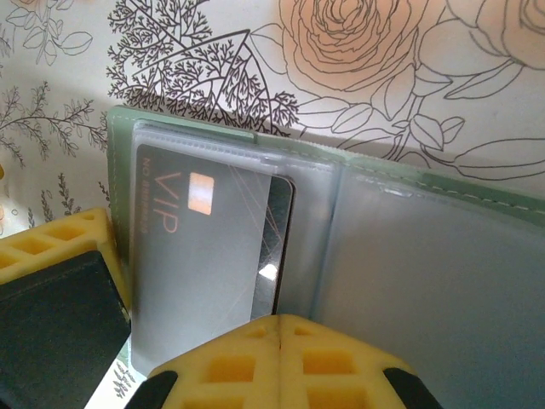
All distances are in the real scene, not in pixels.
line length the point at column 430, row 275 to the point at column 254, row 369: 4.3 centimeters.
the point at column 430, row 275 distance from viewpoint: 7.2 centimeters.
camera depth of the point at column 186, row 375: 6.2 centimeters.
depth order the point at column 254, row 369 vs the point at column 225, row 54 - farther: The point at column 225, row 54.
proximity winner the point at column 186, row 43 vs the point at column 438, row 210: The point at column 438, row 210.
